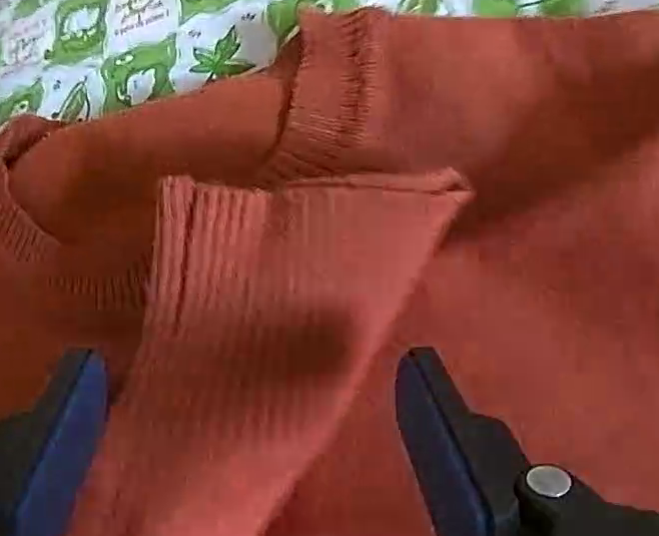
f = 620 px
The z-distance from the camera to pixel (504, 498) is 3.1 inches.
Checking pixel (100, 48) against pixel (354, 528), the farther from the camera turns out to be pixel (100, 48).
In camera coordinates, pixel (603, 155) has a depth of 5.7 inches.
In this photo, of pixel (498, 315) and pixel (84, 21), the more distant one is pixel (84, 21).
